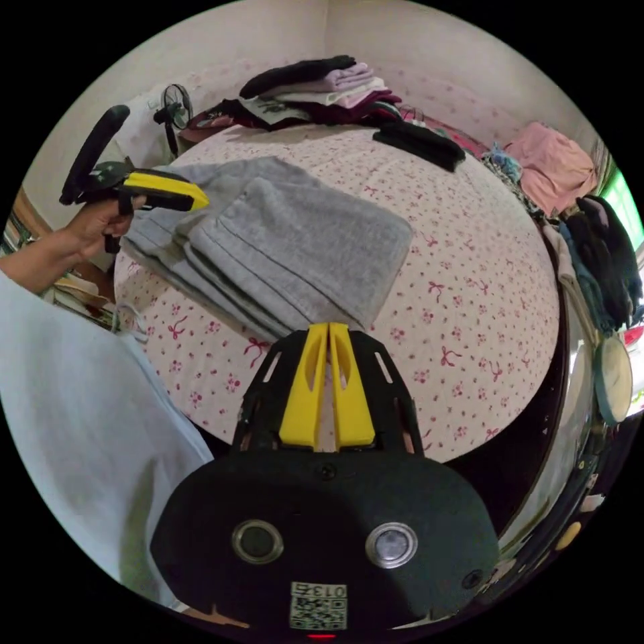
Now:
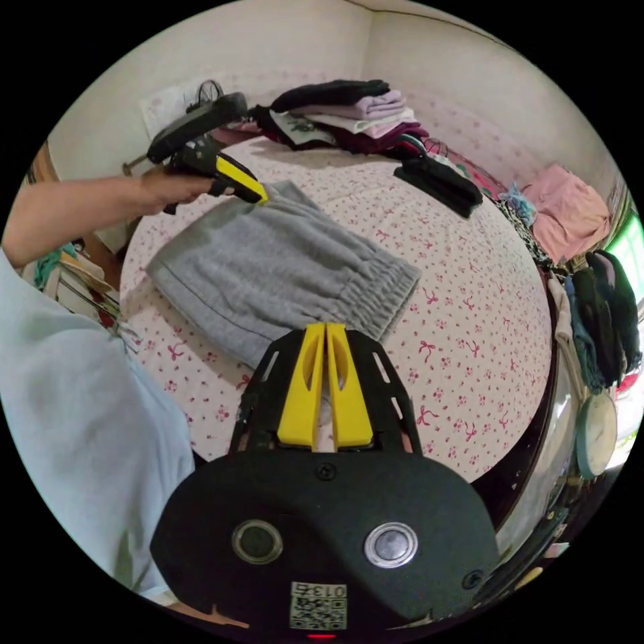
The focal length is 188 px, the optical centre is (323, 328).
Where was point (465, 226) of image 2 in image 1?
[452, 178]
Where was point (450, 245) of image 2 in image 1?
[440, 195]
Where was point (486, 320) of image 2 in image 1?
[489, 261]
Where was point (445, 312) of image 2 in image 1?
[447, 254]
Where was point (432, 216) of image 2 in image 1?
[417, 171]
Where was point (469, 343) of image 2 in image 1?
[477, 282]
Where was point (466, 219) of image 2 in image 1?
[452, 173]
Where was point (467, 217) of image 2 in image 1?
[452, 171]
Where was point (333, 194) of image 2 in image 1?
[315, 161]
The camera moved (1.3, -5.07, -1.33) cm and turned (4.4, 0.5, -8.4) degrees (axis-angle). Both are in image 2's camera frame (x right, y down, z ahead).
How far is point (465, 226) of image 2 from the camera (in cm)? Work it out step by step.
In image 1: (452, 178)
Lens distortion: too large to triangulate
Depth by eye ≈ 45.4 cm
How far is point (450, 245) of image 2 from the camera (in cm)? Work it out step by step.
In image 1: (440, 195)
Lens distortion: too large to triangulate
Depth by eye ≈ 39.9 cm
